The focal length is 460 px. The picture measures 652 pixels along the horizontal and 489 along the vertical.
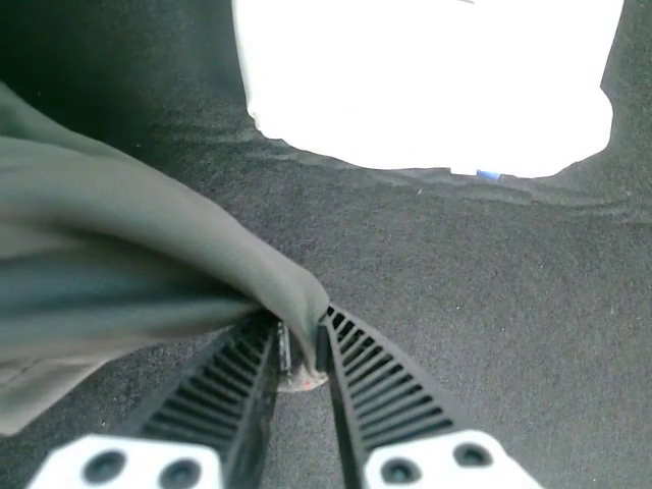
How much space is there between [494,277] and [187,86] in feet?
0.61

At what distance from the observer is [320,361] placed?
0.396 feet

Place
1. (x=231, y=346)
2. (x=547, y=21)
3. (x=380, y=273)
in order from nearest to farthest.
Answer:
(x=231, y=346), (x=547, y=21), (x=380, y=273)

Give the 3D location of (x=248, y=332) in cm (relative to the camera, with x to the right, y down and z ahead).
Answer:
(-1.8, 2.4, 11.8)

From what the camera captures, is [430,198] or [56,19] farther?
[430,198]

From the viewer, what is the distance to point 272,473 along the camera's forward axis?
23.3 centimetres

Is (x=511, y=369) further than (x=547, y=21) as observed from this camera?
Yes

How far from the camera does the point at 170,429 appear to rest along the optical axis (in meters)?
0.08

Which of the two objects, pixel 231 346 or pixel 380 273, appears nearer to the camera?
pixel 231 346

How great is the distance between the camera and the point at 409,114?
0.615 ft

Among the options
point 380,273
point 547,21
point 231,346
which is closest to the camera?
point 231,346

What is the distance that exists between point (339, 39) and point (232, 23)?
66 millimetres

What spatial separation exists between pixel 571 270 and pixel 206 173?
0.682ft

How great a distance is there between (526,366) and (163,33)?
25.4 cm

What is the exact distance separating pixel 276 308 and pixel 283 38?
0.10m

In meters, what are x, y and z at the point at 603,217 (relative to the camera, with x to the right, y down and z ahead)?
(0.163, -0.012, 0.268)

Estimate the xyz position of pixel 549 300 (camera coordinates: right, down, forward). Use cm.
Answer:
(13.0, 3.5, 26.3)

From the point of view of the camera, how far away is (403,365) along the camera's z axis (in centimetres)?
10.1

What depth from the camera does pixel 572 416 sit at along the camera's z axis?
0.892 feet

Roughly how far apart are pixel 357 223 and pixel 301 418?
102mm

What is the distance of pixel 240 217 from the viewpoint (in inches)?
8.66

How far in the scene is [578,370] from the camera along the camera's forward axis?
0.27 m

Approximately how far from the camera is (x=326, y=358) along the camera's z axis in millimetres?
118
